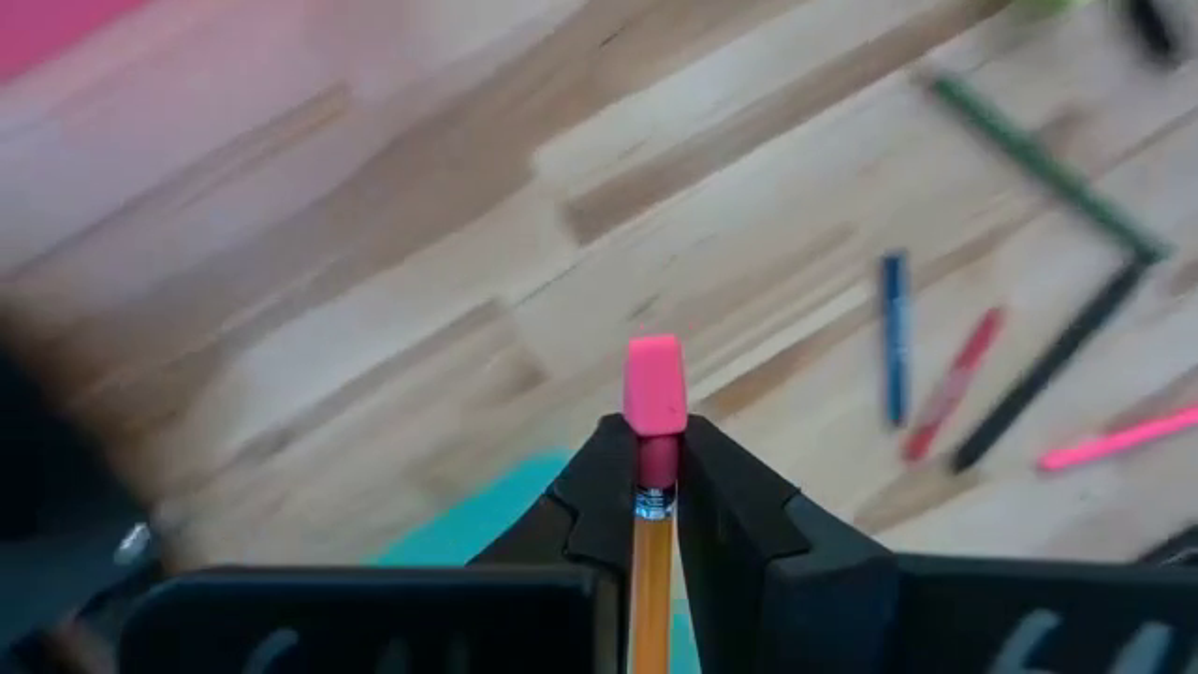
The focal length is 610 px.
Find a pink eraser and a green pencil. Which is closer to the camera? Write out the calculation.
Pink eraser: at (656, 380), depth ~ 10.5 cm
Green pencil: at (955, 92), depth ~ 27.6 cm
Comparison: 10.5 < 27.6
Closer: pink eraser
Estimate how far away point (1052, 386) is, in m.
0.319
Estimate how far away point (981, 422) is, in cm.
31.6
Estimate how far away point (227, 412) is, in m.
0.252
